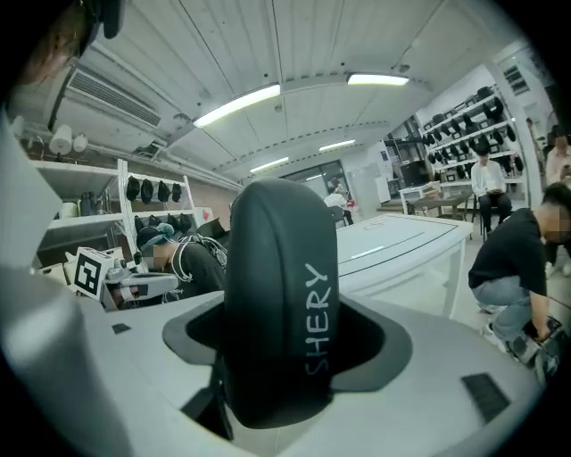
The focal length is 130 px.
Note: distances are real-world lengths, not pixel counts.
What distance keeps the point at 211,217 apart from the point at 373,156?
19.725ft

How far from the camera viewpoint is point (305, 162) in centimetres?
496.1

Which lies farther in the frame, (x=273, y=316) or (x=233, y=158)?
(x=233, y=158)

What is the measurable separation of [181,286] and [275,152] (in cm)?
375.0

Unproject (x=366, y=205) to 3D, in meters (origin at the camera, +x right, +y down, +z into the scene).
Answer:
(3.189, -0.835, 4.840)

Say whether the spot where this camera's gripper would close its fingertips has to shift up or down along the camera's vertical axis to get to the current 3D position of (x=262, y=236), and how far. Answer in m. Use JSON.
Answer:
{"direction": "up", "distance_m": 0.048}

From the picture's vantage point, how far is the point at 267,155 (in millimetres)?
3530

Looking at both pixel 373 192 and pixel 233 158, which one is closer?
pixel 233 158

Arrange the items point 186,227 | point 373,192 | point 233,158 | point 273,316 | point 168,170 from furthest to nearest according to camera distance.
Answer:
1. point 373,192
2. point 233,158
3. point 168,170
4. point 186,227
5. point 273,316

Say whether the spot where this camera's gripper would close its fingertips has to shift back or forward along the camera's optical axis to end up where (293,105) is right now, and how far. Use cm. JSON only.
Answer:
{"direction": "forward", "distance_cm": 191.5}

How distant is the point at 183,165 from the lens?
212.8cm

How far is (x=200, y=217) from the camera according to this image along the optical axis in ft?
6.255

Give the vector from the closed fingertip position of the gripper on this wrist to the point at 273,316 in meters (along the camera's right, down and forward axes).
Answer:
(0.000, -0.001, -0.038)

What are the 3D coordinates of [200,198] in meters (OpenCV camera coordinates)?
(-2.078, -0.685, 2.910)

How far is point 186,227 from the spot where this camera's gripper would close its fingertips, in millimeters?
1848

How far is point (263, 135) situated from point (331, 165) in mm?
3246

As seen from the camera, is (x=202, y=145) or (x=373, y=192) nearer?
(x=202, y=145)

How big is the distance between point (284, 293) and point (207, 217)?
8.014ft

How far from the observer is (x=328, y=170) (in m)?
5.042

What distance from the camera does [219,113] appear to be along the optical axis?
4.318ft

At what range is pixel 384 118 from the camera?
2747 mm

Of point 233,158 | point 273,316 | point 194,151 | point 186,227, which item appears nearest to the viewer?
point 273,316

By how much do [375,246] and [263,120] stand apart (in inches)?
115.34

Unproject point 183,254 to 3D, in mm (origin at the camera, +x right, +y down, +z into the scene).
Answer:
(-586, 161, 651)

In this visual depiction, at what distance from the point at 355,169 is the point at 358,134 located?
1.576 meters

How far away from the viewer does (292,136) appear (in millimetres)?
3170

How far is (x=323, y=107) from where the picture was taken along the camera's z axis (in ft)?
7.246
